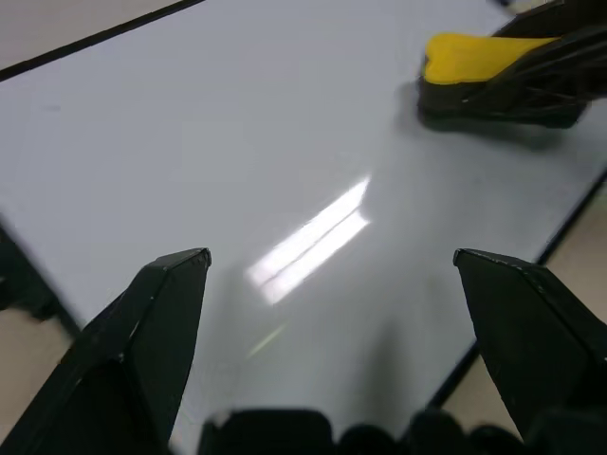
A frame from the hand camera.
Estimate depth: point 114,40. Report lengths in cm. approximately 17.5 cm
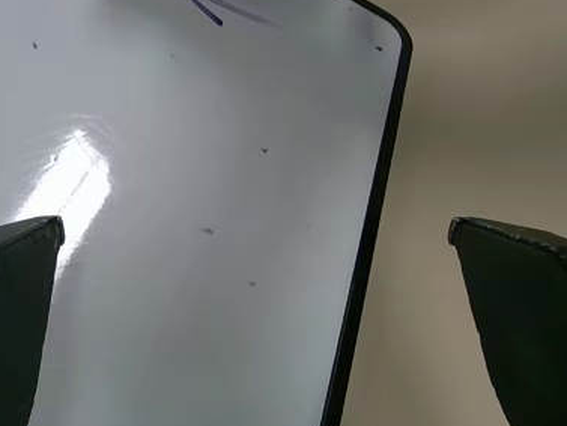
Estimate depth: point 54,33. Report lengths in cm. approximately 14.7 cm
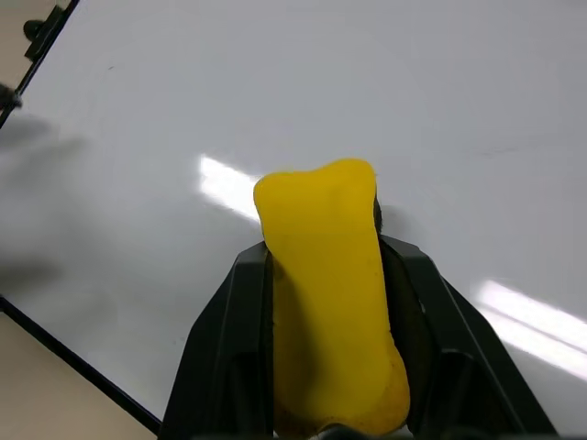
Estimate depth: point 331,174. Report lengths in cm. approximately 9.7 cm
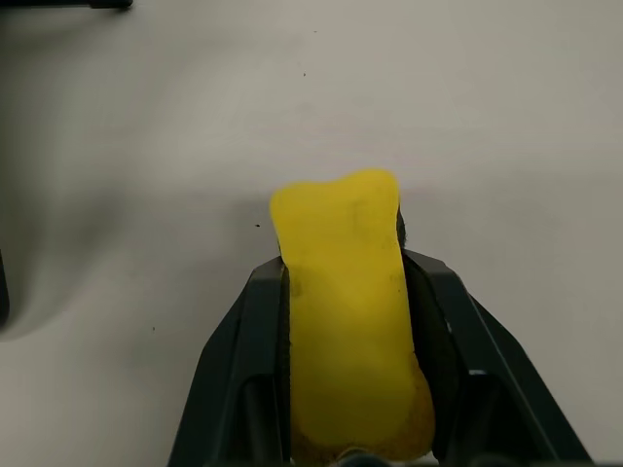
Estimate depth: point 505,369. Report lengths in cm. approximately 6.1 cm
